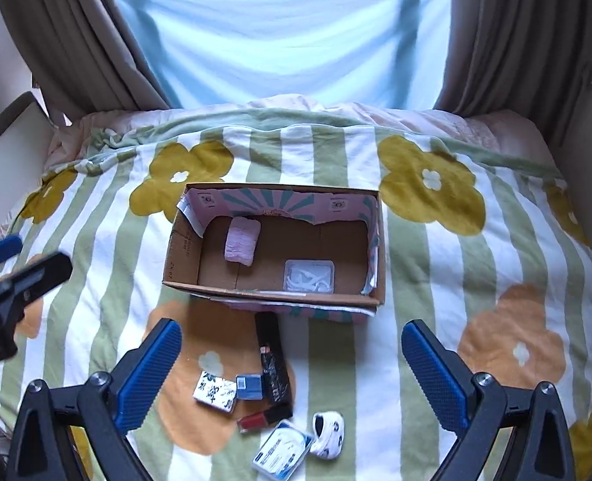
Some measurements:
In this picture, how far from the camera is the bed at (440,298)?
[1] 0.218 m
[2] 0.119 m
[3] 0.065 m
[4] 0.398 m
4
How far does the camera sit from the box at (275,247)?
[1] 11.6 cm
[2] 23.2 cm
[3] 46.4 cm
3
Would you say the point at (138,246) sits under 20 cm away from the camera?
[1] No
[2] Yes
1
